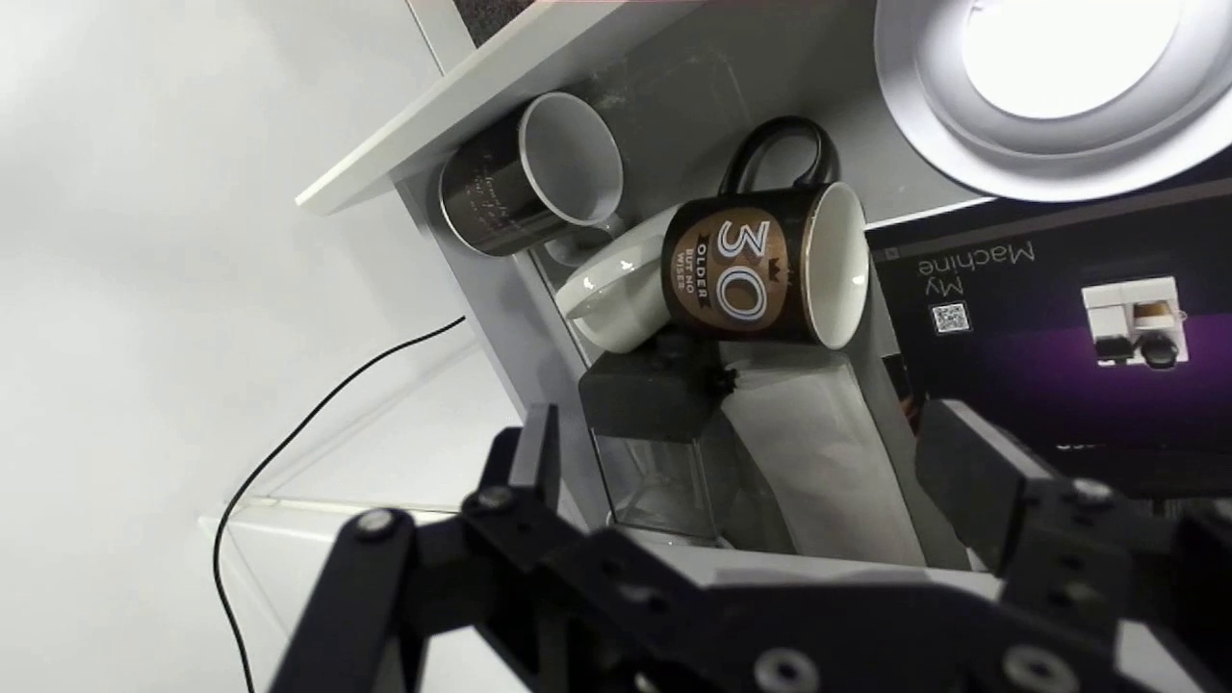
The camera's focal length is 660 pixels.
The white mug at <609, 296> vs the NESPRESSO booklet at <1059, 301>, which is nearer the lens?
NESPRESSO booklet
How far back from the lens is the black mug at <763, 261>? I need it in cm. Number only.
33.8
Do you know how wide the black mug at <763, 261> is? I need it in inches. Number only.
4.5
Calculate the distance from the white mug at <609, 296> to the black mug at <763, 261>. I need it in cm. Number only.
12.6
